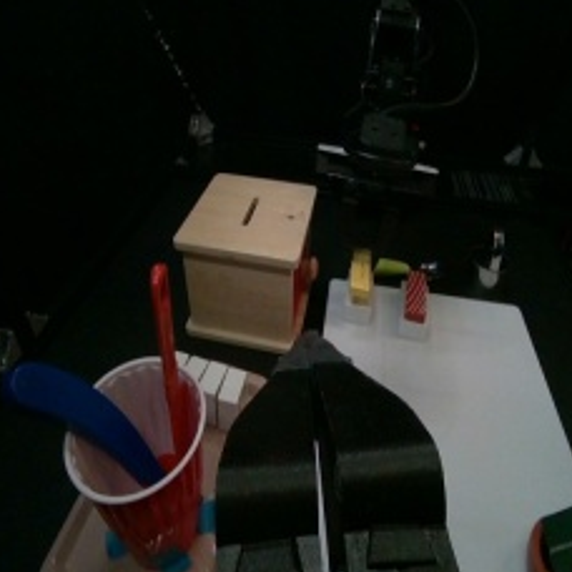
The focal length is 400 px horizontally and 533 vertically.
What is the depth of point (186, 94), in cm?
93.1
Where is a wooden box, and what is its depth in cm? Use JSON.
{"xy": [249, 269], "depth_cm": 45.9}
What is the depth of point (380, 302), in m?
0.560
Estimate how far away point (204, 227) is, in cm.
47.9
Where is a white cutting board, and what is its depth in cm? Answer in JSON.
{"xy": [477, 385], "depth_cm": 46.3}
